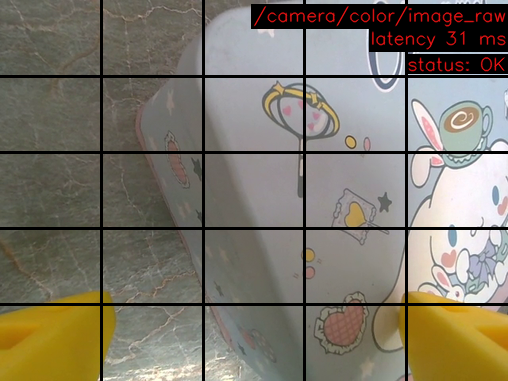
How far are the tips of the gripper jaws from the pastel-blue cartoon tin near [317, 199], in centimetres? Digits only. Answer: 4.1
